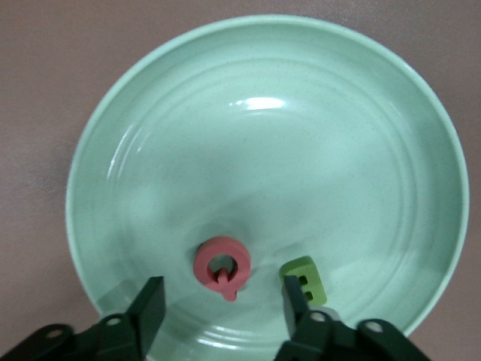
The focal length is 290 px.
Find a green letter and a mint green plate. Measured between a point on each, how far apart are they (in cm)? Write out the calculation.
Green letter: at (307, 280), depth ≈ 17.0 cm
Mint green plate: at (301, 135), depth ≈ 15.6 cm
Gap across the image ≈ 8.3 cm
Depth gap = 17.0 − 15.6 = 1.4 cm
Total distance = √(gap across the image² + depth gap²) = √(8.3² + 1.4²) = 8.4 cm
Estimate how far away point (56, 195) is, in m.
0.165
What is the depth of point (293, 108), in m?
0.152
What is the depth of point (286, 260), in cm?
17.4
